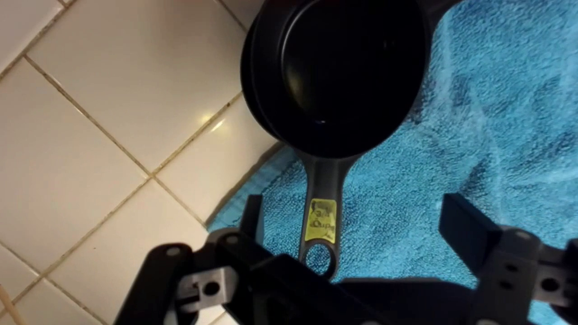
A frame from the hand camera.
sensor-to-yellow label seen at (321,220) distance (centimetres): 19
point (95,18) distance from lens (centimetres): 20
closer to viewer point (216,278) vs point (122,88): point (216,278)
